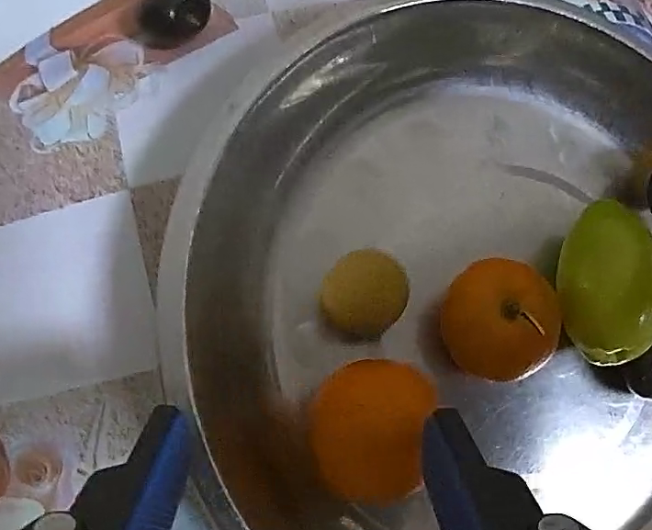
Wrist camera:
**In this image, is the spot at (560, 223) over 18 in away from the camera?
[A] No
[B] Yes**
[A] No

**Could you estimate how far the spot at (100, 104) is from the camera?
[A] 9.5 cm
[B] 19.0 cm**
[B] 19.0 cm

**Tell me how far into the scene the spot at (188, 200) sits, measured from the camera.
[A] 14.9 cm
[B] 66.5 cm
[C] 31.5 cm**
[A] 14.9 cm

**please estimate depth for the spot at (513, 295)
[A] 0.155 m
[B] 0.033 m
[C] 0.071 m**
[A] 0.155 m

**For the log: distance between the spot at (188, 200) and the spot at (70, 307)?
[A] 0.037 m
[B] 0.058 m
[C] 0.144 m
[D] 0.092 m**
[B] 0.058 m

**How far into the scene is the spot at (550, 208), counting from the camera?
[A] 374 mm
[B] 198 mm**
[B] 198 mm

